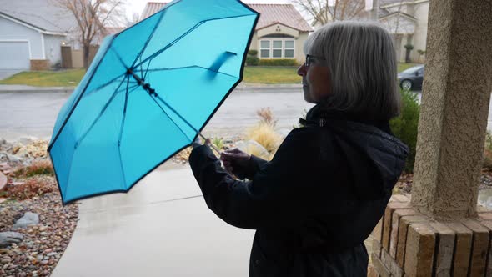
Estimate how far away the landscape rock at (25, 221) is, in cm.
441.4
